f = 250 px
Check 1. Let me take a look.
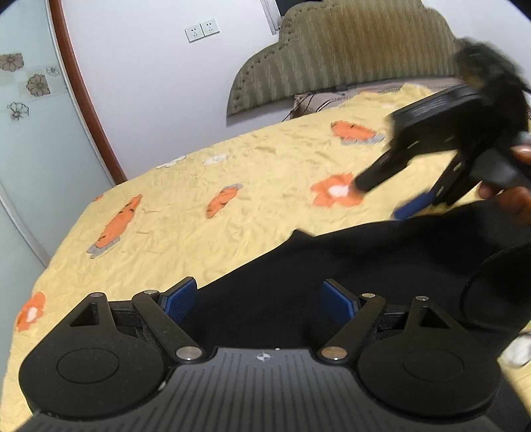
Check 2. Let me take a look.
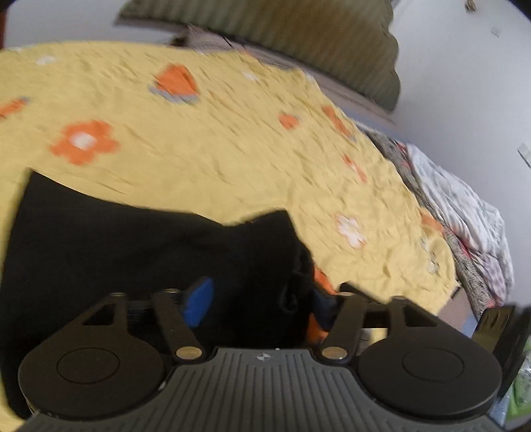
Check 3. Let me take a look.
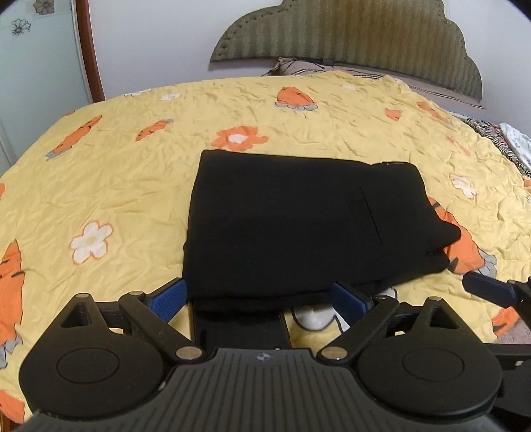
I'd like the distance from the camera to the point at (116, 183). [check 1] 1.30 metres
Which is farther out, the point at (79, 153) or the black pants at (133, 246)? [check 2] the point at (79, 153)
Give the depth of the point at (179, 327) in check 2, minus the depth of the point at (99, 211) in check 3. -0.20 metres
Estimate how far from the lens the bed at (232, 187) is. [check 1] 0.45 metres
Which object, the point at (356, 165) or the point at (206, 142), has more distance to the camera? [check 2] the point at (356, 165)
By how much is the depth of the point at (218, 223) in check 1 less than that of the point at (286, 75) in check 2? 0.44 metres
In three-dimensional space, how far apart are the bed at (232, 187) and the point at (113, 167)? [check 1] 1.19 metres
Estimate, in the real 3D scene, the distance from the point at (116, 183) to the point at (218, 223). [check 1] 1.27 metres
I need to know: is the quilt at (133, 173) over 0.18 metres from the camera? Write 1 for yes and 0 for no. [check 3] 1
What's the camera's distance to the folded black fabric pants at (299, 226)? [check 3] 0.21 metres
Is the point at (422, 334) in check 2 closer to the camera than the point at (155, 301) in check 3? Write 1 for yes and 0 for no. 1
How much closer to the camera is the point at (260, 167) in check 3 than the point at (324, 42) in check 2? 0.90 metres
